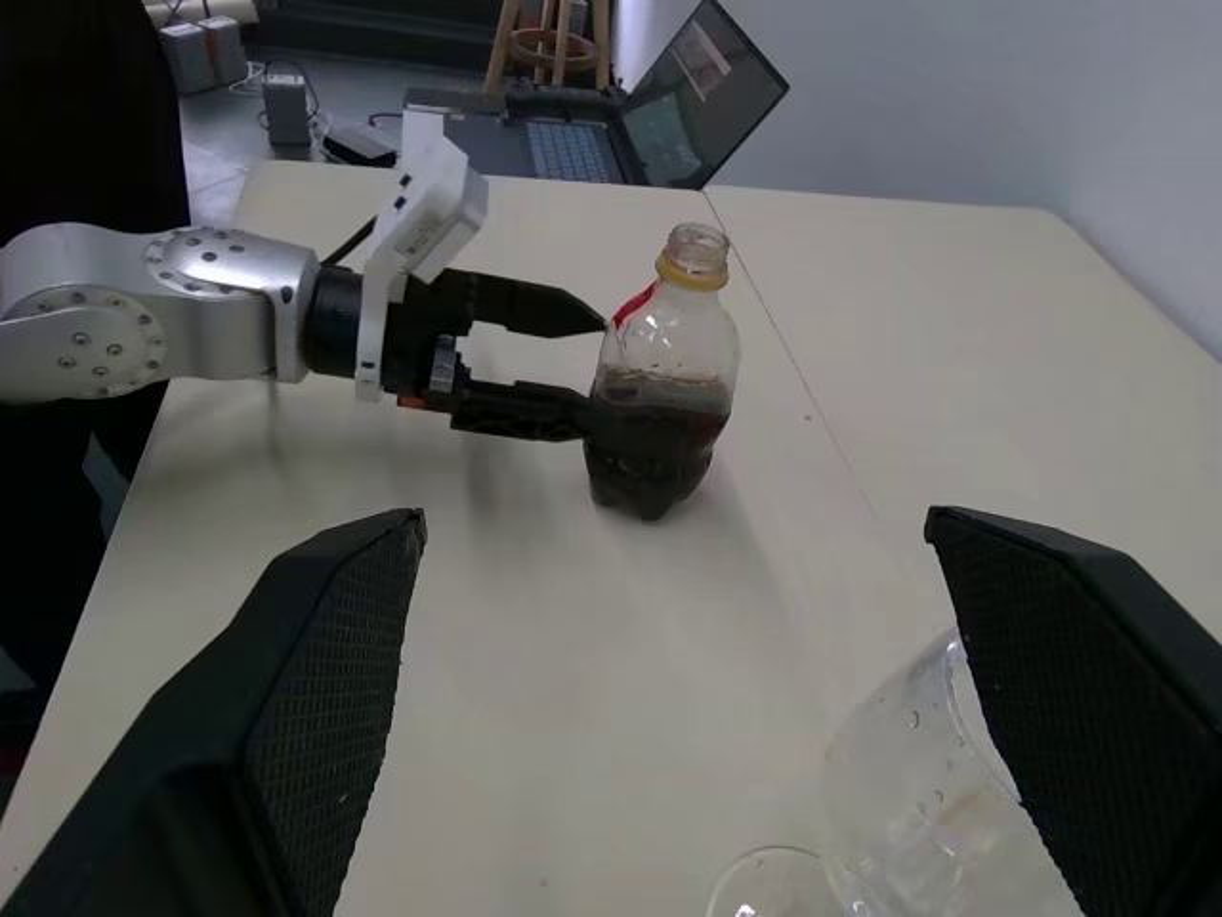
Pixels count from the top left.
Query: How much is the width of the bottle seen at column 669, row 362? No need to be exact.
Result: 6 centimeters
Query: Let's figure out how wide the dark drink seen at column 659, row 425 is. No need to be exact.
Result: 6 centimeters
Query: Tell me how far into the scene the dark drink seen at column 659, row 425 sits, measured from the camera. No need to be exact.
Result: 35 centimeters
